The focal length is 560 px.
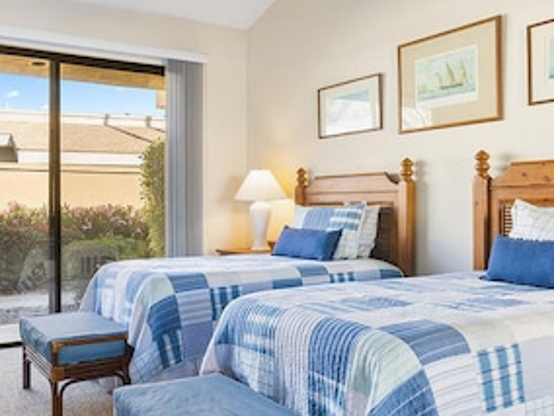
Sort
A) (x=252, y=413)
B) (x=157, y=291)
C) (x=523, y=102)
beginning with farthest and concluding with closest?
1. (x=523, y=102)
2. (x=157, y=291)
3. (x=252, y=413)

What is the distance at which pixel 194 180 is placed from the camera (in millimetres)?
5192

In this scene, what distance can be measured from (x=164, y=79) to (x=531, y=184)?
10.1 ft

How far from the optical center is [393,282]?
311 centimetres

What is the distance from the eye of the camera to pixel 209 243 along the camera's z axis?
527 centimetres

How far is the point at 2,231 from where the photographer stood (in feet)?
13.8

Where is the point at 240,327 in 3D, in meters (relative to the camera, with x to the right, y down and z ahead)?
(-0.16, 0.49, 2.33)

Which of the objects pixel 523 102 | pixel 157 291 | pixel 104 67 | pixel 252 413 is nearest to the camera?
pixel 252 413

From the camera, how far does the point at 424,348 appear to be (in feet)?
6.19

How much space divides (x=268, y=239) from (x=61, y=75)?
236 cm

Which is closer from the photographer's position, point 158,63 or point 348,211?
point 348,211

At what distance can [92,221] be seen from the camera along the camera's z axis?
185 inches

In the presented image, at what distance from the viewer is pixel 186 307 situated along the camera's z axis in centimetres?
299

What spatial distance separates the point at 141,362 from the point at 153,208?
2.46 metres

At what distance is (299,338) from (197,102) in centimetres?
357

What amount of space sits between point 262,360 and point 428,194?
2381 millimetres

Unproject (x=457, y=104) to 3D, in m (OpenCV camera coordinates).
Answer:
(1.12, -0.67, 4.03)

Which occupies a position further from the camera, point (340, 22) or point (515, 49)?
point (340, 22)

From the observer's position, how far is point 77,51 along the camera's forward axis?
4.48m

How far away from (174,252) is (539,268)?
3003 mm

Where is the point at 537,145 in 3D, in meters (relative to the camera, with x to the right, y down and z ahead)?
(1.45, -0.36, 3.69)

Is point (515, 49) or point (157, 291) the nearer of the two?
point (157, 291)

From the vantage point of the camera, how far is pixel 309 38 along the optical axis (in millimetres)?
5014
